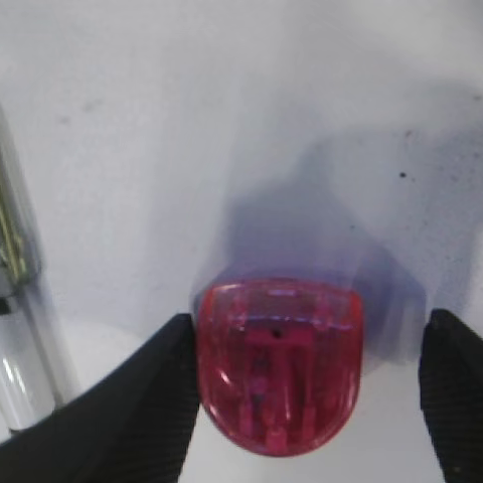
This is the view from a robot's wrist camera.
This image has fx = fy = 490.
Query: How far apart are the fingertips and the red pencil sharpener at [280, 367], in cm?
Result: 1.5
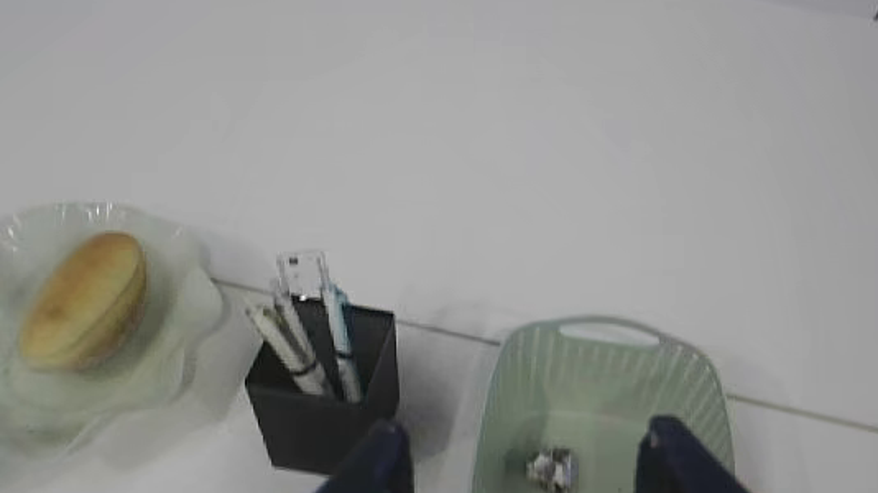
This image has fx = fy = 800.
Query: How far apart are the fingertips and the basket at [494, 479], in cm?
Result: 43.8
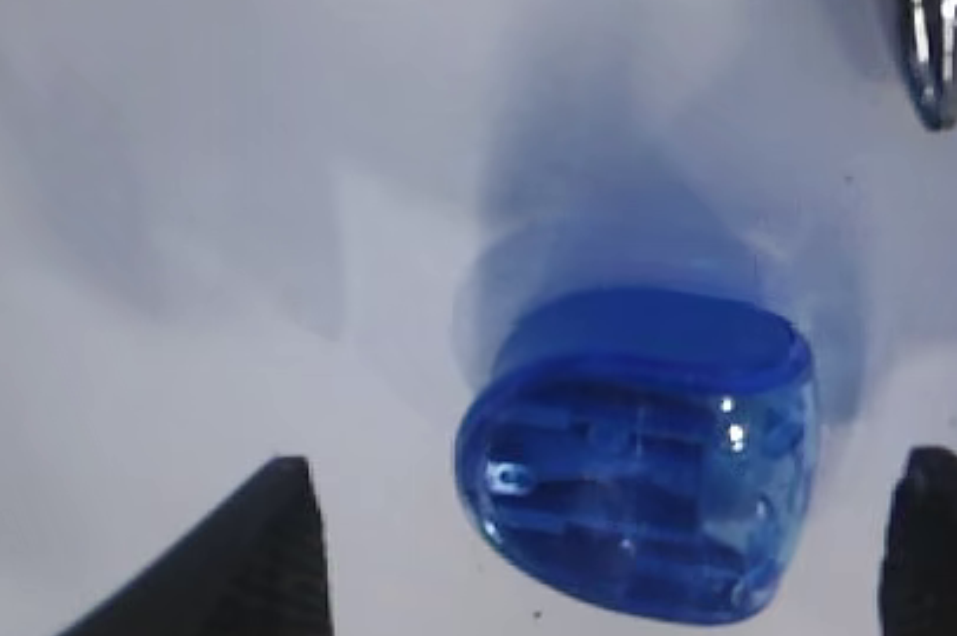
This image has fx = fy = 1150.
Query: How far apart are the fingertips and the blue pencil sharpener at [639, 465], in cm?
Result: 0.7
